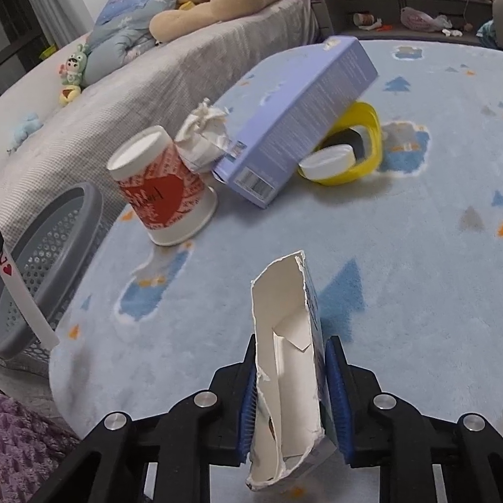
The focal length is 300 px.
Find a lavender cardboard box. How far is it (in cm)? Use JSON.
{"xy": [304, 86], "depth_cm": 18.1}
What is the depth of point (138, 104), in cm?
51.8
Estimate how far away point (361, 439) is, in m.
0.065
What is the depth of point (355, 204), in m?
0.206
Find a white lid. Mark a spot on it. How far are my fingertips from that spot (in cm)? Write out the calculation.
Where the fingertips would meet: at (297, 352), depth ≈ 12.9 cm
White lid: at (331, 161), depth ≈ 19.2 cm
Ahead = object depth − fingertip depth = 19.2 − 12.9 = 6.3 cm
Right of the fingertips ≈ 2.3 cm
Down from the fingertips ≈ -10.9 cm
Straight-line distance = √(ahead² + right² + down²) = √(6.3² + 2.3² + (-10.9)²) = 12.8 cm
